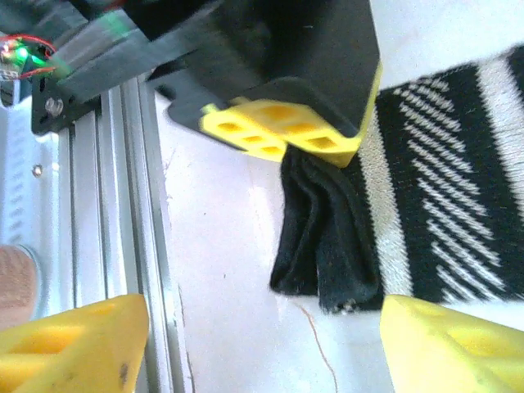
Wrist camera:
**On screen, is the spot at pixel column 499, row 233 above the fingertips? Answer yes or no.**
Yes.

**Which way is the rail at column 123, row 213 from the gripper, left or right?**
left

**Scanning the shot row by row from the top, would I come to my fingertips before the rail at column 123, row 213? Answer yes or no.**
No.

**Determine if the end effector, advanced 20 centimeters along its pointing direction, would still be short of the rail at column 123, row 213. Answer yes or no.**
No.

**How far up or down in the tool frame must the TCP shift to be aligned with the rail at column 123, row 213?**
Down: 2.6 centimeters.

